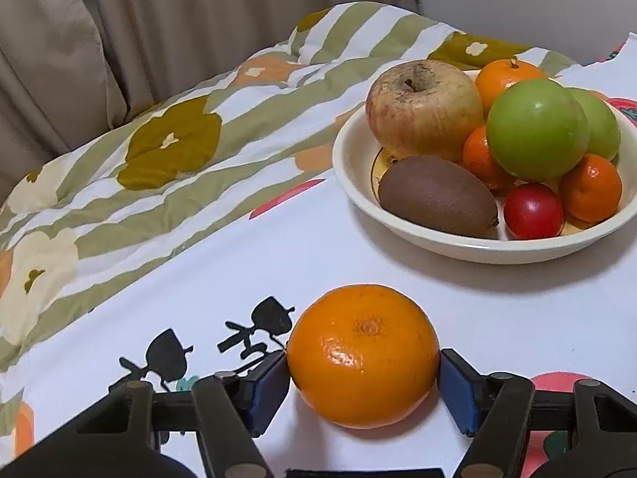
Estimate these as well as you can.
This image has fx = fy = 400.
Starting above the red fruit @ x=531, y=207, does the gripper need to move right in the image to reach the orange @ x=362, y=352?
no
Excluding the object nearer the left edge of the view, which one remains, the red fruit @ x=531, y=207 or the orange @ x=362, y=352?
the red fruit
